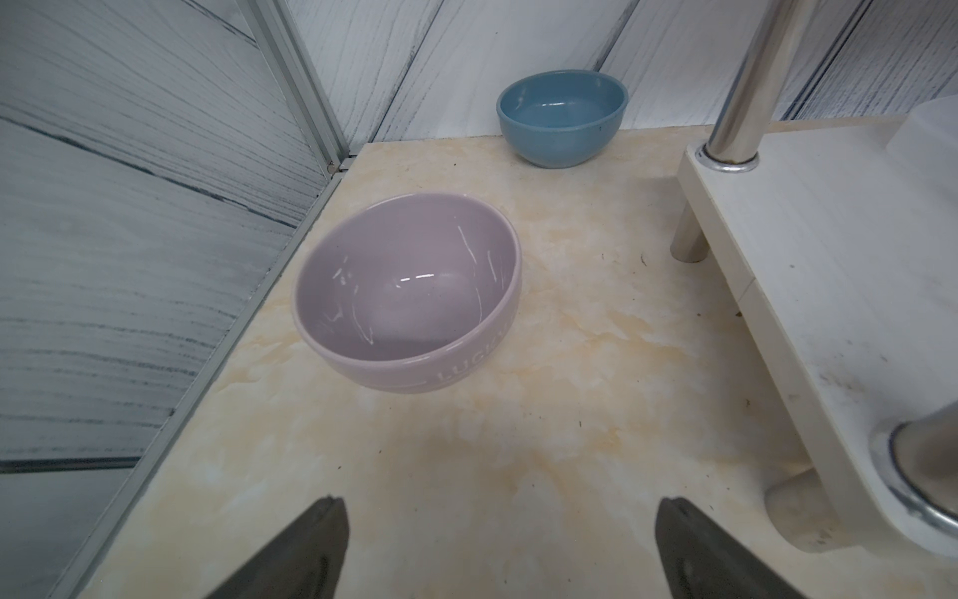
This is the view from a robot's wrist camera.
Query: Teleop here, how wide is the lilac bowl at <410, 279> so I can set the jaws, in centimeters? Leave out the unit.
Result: 11
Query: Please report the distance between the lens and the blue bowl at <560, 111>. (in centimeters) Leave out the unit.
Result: 35
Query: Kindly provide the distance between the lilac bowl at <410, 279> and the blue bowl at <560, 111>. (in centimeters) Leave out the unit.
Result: 25
